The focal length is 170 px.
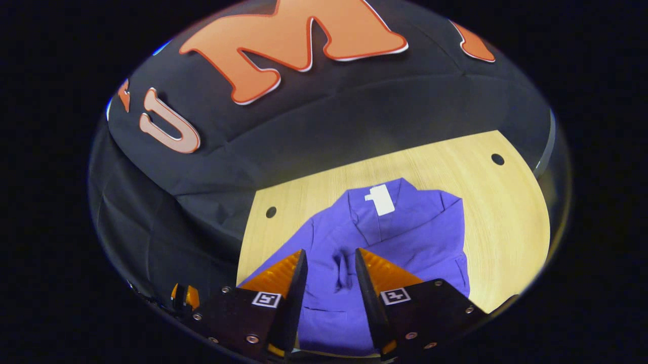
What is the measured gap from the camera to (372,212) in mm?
425

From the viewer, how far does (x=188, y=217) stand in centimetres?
52.6

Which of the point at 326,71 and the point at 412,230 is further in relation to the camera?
the point at 412,230

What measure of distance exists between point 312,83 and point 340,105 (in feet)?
0.28

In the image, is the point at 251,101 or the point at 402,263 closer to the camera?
the point at 251,101

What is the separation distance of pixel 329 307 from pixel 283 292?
338mm

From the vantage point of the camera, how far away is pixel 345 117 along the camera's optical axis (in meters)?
0.34

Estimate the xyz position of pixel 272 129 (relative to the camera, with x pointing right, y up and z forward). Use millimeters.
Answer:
(-125, 156, 357)

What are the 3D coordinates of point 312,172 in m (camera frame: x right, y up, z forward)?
(-0.043, 0.059, 0.595)

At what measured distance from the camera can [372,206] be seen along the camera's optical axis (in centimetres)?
43.6

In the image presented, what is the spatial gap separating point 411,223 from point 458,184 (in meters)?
0.20

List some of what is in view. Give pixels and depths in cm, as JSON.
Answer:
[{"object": "garment", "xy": [405, 237], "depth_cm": 34.1}]

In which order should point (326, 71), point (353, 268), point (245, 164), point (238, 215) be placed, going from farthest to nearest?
1. point (238, 215)
2. point (245, 164)
3. point (353, 268)
4. point (326, 71)

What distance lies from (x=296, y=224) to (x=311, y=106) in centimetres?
39.8

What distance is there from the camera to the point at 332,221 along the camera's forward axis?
454 mm

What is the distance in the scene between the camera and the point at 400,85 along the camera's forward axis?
9.64 inches

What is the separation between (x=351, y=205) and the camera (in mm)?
459

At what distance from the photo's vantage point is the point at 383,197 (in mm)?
434
